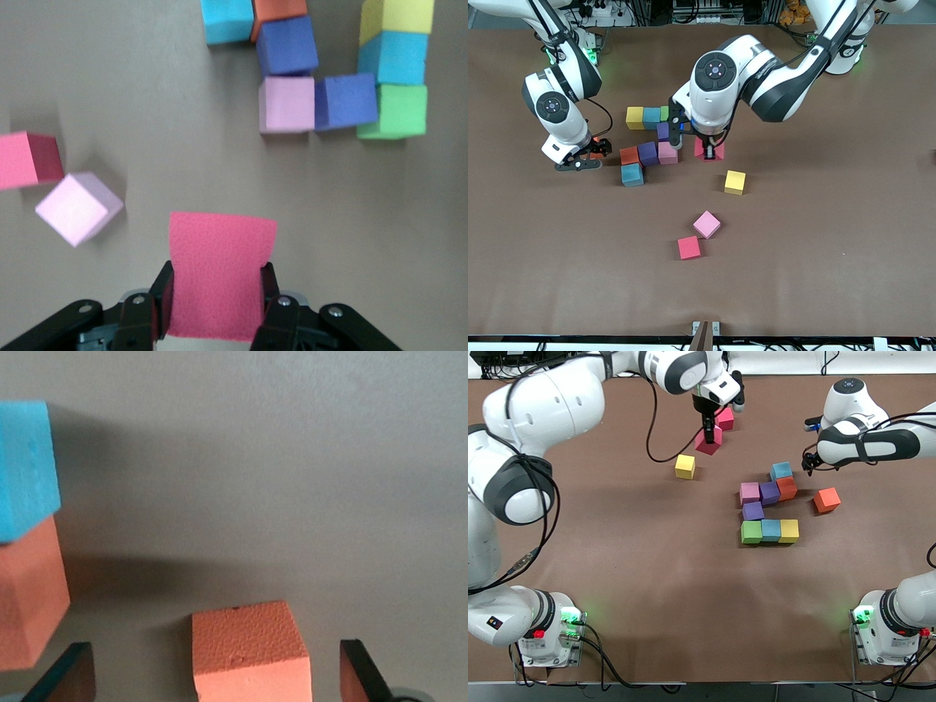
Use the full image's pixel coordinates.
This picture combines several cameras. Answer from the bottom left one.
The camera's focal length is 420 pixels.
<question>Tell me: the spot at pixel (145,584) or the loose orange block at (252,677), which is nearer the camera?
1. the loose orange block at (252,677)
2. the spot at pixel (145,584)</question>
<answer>1</answer>
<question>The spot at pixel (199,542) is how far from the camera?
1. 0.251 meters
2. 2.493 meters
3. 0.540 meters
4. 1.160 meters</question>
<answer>1</answer>
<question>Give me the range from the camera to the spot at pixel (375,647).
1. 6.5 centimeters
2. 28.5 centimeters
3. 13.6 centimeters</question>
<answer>2</answer>
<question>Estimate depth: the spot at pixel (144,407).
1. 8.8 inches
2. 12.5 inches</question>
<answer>1</answer>
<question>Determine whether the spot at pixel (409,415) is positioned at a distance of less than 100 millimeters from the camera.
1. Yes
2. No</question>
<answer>2</answer>
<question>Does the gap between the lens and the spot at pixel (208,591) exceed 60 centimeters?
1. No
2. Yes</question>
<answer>1</answer>
